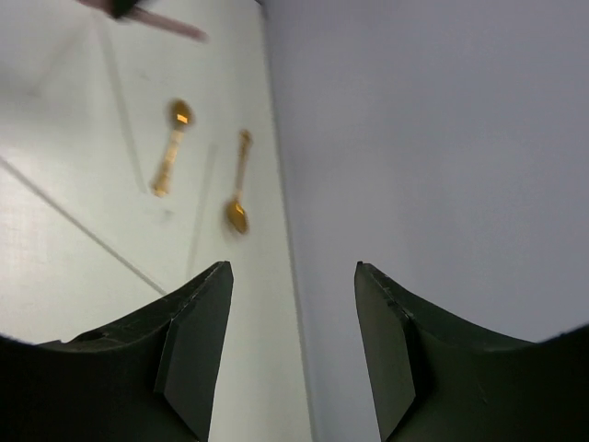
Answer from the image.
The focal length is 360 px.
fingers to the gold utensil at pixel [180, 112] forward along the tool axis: 38 centimeters
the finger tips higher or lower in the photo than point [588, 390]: Higher
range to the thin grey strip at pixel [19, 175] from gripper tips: 34 centimeters
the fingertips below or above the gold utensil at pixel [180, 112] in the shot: Below
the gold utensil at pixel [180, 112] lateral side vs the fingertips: Left
